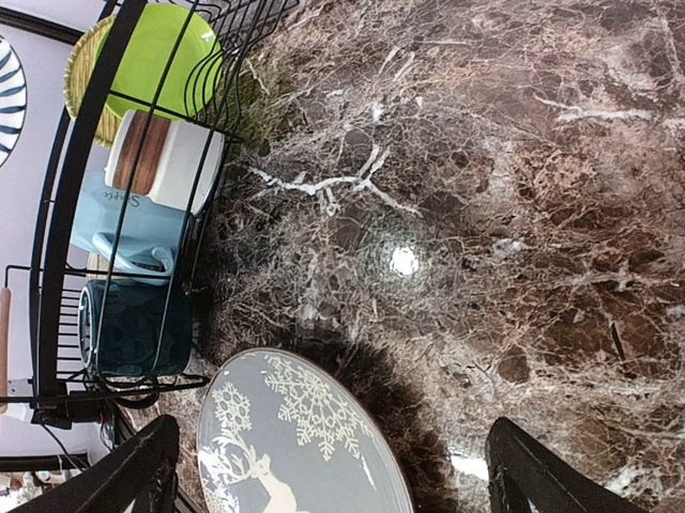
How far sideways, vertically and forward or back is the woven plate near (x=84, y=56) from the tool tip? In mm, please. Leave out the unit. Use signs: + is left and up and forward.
(282, 161, 310)
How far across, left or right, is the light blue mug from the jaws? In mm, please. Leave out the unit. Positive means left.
160
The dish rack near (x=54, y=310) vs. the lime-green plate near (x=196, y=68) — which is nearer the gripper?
dish rack
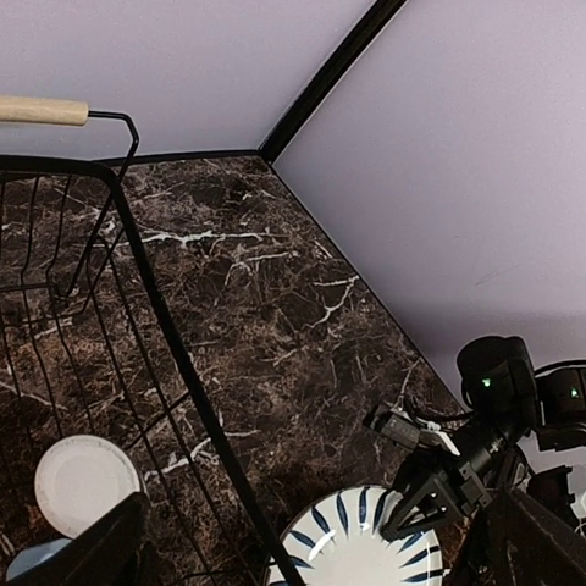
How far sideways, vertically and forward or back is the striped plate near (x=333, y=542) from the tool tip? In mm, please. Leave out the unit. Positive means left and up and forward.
(-15, -277, 166)
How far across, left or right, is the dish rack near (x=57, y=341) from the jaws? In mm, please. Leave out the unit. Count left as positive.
243
